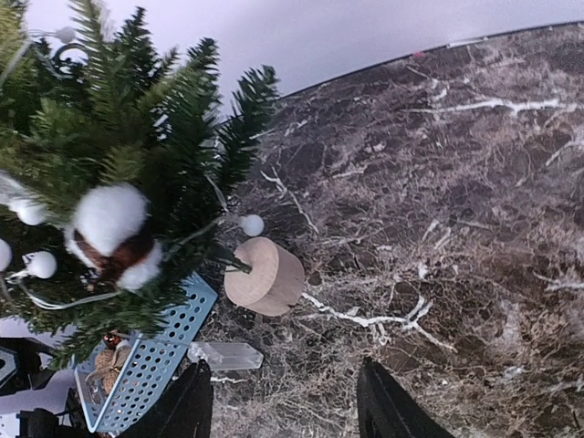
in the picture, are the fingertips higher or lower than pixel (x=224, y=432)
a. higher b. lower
a
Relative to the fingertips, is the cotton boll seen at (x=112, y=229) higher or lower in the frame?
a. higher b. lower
a
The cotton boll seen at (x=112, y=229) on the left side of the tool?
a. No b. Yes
b
